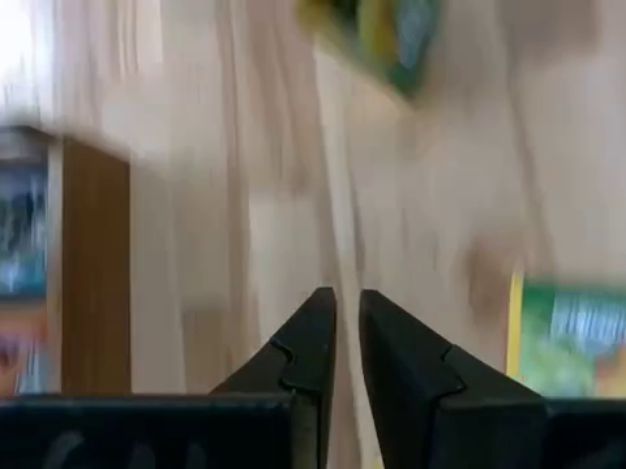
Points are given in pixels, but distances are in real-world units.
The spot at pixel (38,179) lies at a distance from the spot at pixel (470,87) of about 21.4cm.
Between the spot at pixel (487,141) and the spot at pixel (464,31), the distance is 5.5cm.
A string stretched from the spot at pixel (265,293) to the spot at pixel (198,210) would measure 5.8cm.
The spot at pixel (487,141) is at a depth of 19.2cm.
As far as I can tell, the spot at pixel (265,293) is 21.1cm from the camera.
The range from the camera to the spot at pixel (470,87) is 19.6cm.
